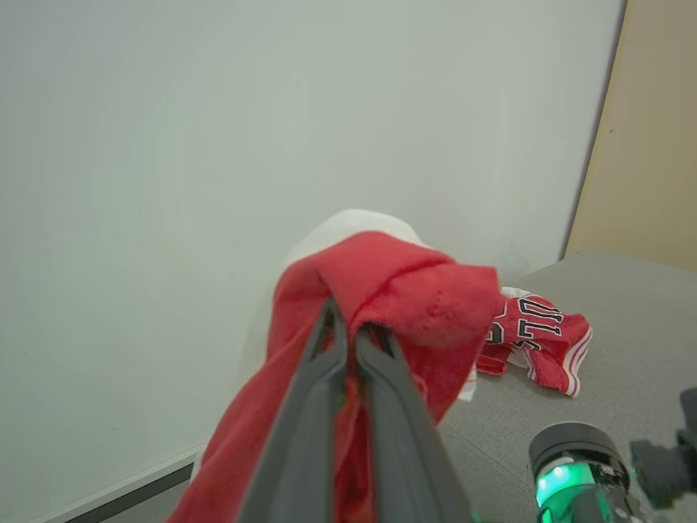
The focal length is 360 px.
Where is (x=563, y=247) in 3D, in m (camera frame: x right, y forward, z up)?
(1.014, 1.667, 0.066)

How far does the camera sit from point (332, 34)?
65.7 cm

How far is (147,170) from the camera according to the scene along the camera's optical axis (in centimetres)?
53.3

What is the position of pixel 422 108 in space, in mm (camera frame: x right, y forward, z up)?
(173, 844, 358)

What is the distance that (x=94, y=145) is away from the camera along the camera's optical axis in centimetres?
48.3

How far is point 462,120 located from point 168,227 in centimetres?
76.7

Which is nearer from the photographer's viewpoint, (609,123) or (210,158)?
(210,158)

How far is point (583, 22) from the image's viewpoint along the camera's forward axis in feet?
3.887

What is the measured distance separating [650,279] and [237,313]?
970 millimetres

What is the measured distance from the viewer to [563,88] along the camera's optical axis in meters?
1.219

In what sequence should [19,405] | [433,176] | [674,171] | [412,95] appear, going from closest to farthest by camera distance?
1. [19,405]
2. [412,95]
3. [433,176]
4. [674,171]

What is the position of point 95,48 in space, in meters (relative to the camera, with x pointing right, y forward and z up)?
(-0.331, 0.454, 0.280)

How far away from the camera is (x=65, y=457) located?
559 mm

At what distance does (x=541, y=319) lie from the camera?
0.495 m

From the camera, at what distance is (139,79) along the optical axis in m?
0.495

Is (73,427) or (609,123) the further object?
(609,123)

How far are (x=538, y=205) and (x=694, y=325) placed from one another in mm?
798

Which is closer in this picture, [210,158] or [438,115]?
[210,158]

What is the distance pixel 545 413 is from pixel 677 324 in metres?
0.417

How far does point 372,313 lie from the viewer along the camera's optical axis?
0.096 m

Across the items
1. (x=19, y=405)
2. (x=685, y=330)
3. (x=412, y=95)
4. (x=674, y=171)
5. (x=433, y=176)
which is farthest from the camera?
(x=674, y=171)

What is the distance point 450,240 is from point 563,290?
1.180ft

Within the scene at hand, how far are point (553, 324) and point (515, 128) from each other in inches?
32.60
